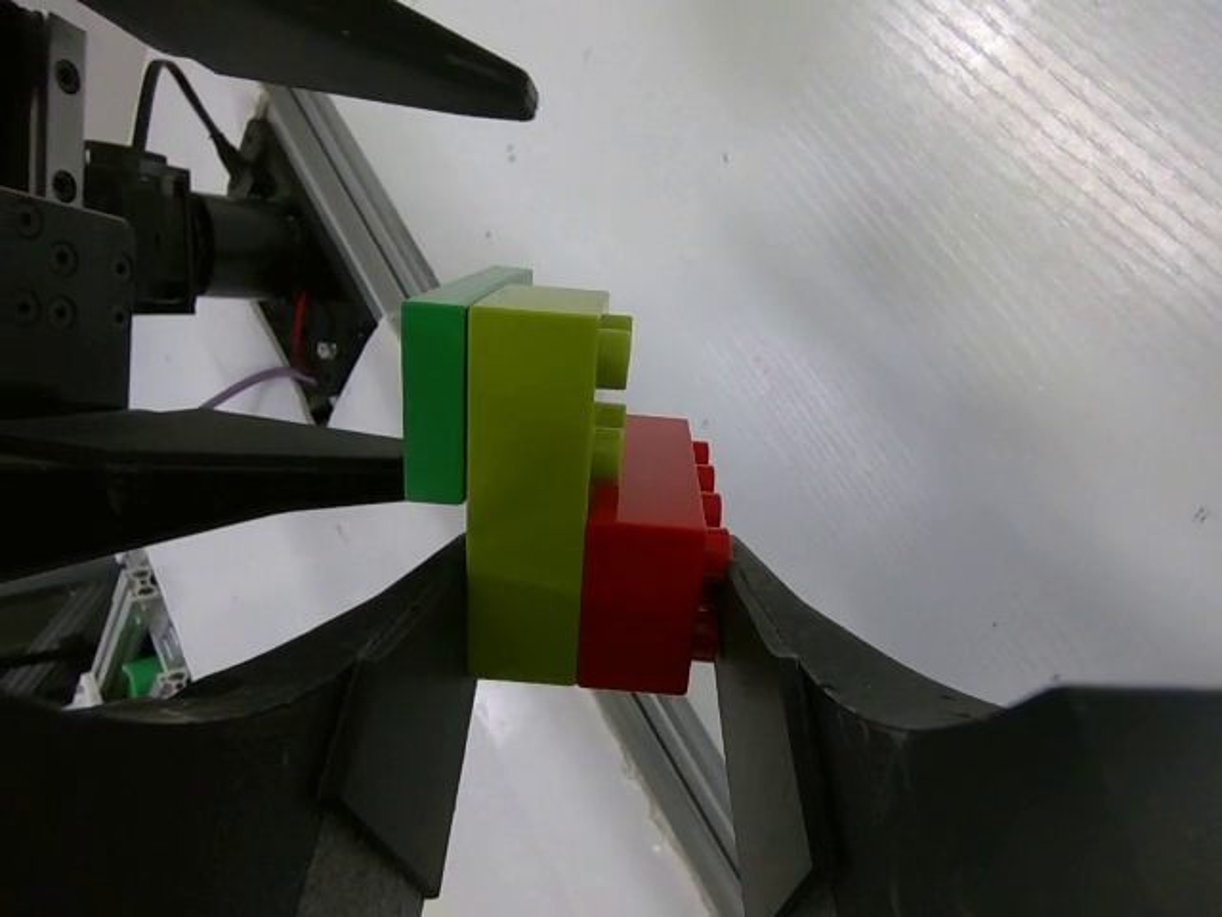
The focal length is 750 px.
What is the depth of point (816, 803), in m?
0.06
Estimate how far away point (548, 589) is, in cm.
12.1
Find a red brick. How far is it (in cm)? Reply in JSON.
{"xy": [650, 554], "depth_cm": 12.0}
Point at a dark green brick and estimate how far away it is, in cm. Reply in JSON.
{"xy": [436, 386], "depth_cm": 11.2}
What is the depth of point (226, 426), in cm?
13.1
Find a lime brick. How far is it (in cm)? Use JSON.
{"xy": [529, 478], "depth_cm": 11.6}
